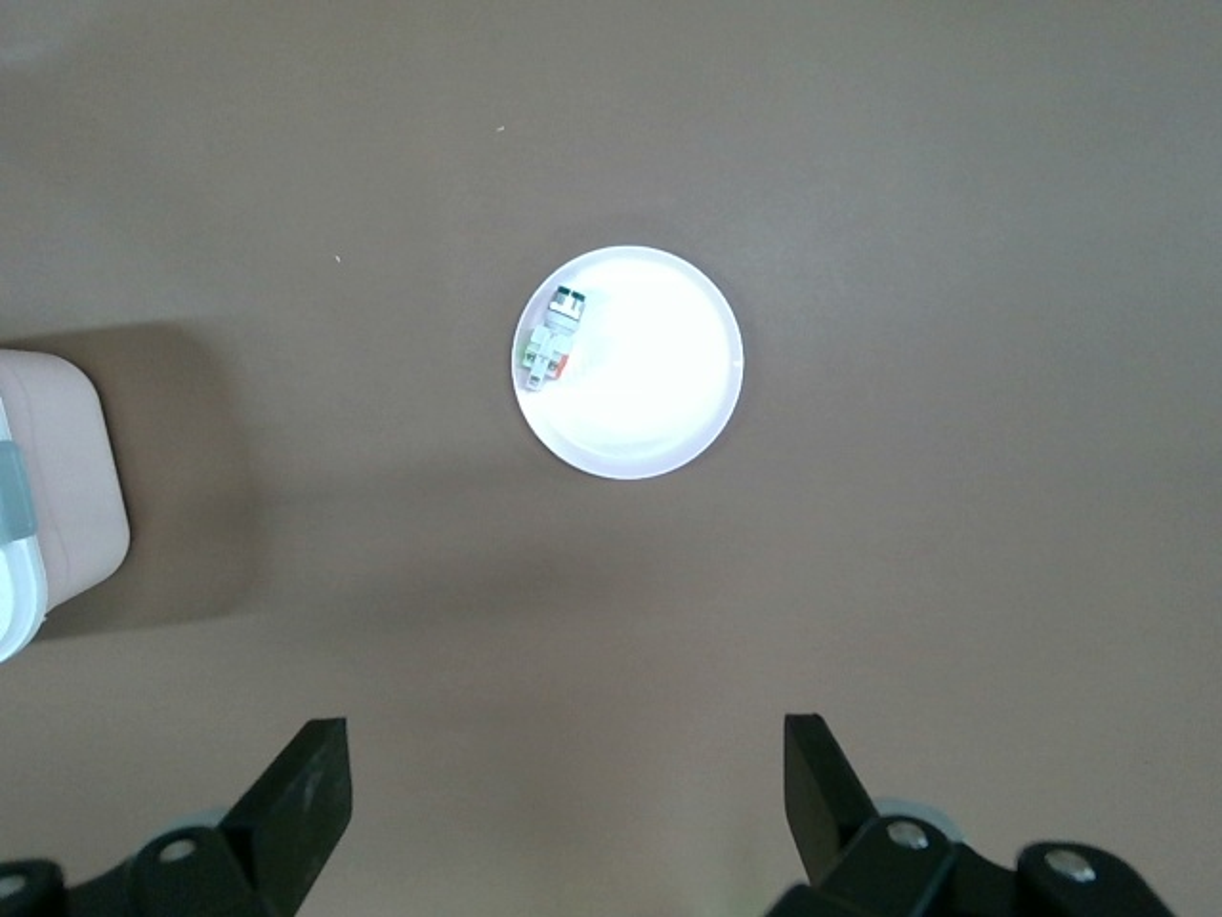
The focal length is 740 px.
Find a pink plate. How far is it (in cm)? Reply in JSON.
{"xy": [659, 383], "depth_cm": 60.3}
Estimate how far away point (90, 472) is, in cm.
57.2
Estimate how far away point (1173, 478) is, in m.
0.608
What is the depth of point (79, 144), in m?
0.588
